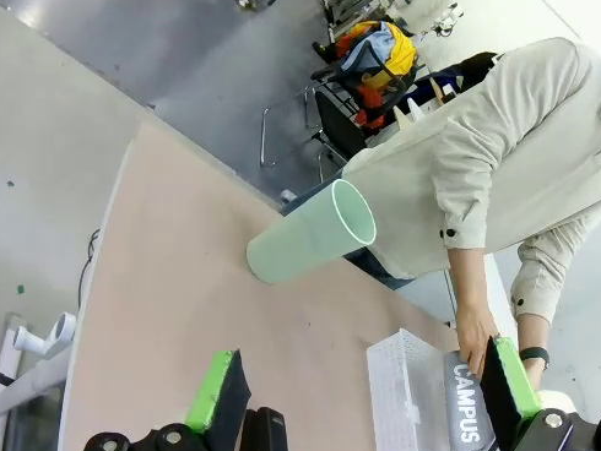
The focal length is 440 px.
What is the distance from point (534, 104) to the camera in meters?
0.664

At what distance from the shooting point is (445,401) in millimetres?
764

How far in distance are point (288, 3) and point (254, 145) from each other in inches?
91.71

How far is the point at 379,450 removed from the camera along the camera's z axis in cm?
60.8

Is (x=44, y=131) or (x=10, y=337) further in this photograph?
(x=44, y=131)

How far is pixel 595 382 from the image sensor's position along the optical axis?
2795mm

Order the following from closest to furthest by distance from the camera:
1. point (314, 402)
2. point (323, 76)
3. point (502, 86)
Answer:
point (314, 402)
point (502, 86)
point (323, 76)

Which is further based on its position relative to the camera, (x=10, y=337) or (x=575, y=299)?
(x=575, y=299)

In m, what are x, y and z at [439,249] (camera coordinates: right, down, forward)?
(0.291, 0.051, 0.901)

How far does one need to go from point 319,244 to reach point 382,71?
7.489 feet

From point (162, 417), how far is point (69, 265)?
109.8 cm

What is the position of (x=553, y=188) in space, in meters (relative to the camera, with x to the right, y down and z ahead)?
(0.476, -0.070, 0.742)

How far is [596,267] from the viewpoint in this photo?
9.814 feet

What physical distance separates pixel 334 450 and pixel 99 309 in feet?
1.176

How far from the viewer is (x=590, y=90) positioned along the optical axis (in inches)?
25.19

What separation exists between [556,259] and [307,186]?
6.437 feet

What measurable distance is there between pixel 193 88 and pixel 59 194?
109.7 cm

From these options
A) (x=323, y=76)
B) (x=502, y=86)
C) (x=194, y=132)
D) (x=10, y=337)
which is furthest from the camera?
(x=323, y=76)

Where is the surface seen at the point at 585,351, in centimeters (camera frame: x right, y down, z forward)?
(224.9, 101.6, 292.4)

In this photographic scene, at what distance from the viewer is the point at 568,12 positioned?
12.076 feet

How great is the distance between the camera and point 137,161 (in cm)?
50.9

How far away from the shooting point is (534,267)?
2.728 feet

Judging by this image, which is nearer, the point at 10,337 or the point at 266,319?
the point at 266,319
